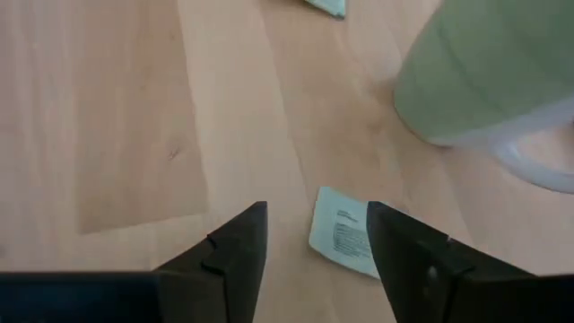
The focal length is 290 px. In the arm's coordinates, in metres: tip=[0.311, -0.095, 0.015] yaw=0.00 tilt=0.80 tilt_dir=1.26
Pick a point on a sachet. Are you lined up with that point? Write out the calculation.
Sachet: pixel (343, 232)
Spot straight below the gripper: (294, 224)
Offset right in the image: about 0.024 m
Offset up in the image: about -0.003 m
Image right, in the arm's axes = (cos(yaw), sin(yaw)) = (cos(0.00), sin(0.00)) = (1.000, 0.000)
Image up, in the arm's axes = (-sin(yaw), cos(yaw)) = (0.000, 1.000)
Move = offset right * image right + offset up * image up = 0.024 * (1.000, 0.000) + (-0.003) * (0.000, 1.000) = (0.024, -0.003) m
New position = tip + move = (0.311, -0.095) + (0.024, -0.003) = (0.335, -0.098) m
Distance to move = sqrt(0.024^2 + (-0.003)^2) = 0.024 m
Lined up (within 0.02 m)? 0.024 >= 0.02, so no
